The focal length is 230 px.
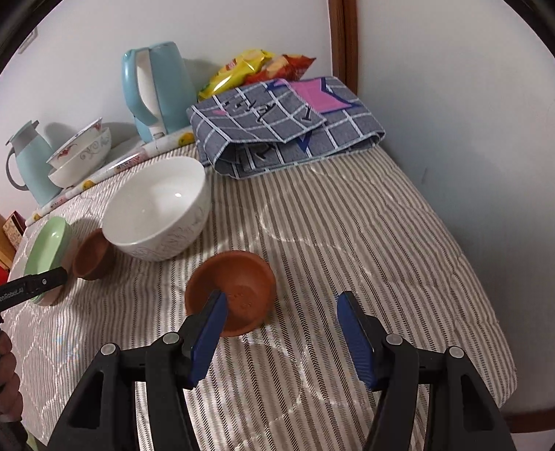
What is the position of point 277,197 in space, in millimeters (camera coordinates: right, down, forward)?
(0, -32, 256)

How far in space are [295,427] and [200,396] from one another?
0.076 metres

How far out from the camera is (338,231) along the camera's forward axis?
0.708 ft

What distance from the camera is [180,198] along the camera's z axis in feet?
0.774

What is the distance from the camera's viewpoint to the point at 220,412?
12.2cm

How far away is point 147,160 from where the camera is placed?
1.193 ft

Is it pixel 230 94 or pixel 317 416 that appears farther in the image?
pixel 230 94

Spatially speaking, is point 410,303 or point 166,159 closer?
point 410,303

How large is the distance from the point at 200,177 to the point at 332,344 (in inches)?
7.58

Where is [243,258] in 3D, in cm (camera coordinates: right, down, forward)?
(-2.7, 2.6, 17.6)

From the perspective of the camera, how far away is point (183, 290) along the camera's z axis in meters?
0.192

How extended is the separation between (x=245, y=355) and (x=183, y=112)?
1.370 ft

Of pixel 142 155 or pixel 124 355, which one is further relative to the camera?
pixel 142 155

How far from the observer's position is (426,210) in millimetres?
224

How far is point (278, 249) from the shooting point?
0.211 m

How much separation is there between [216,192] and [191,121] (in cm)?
14.2

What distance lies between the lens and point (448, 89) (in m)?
0.221
